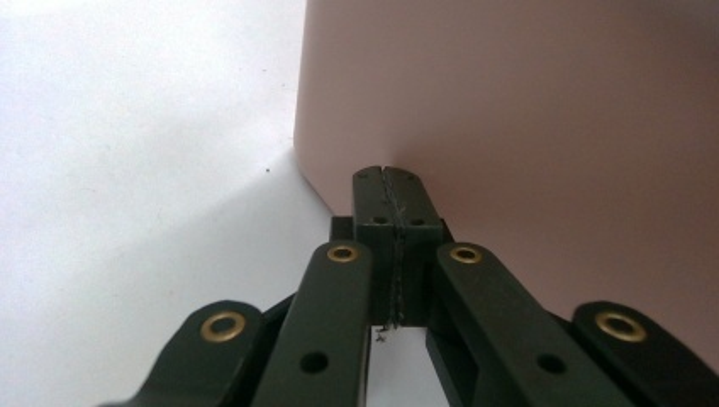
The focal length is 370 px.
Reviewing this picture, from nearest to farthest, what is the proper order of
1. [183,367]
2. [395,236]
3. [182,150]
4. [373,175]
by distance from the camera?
1. [183,367]
2. [395,236]
3. [373,175]
4. [182,150]

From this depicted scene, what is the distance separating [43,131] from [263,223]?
0.315 ft

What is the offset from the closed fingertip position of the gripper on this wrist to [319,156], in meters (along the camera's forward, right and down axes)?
(0.045, -0.021, -0.015)

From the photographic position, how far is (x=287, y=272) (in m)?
0.142

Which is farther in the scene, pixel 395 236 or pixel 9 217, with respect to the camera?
pixel 9 217

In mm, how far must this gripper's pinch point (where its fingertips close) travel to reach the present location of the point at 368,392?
74

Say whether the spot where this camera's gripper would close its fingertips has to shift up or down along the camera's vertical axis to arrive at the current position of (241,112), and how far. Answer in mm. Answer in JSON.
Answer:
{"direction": "up", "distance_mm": 38}

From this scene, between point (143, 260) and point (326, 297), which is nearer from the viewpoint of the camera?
point (326, 297)

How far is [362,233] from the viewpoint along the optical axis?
0.275ft

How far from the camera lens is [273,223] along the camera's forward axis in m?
0.150

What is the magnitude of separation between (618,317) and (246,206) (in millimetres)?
128

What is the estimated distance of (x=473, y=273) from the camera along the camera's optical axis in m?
0.070

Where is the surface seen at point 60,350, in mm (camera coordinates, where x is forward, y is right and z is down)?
(113, -93, 45)

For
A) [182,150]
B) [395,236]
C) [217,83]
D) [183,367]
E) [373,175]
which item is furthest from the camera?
[217,83]

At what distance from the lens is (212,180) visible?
15.3 cm

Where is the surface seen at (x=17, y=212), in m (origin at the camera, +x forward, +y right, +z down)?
(0.130, -0.122, 0.003)

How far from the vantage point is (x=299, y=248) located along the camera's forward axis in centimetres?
14.7

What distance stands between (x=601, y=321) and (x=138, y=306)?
0.434 ft

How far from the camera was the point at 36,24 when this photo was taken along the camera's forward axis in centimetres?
17.3

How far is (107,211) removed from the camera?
13.7 centimetres

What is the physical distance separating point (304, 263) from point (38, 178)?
0.105 meters

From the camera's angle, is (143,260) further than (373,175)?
Yes

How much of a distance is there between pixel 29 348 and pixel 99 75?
0.387ft

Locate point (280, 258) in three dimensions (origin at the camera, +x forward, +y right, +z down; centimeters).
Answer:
(14.4, -3.1, 2.1)

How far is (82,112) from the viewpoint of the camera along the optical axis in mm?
155

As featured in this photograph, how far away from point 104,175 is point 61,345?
0.063m

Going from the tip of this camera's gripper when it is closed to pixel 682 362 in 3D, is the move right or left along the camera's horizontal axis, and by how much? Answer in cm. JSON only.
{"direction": "right", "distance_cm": 4.2}
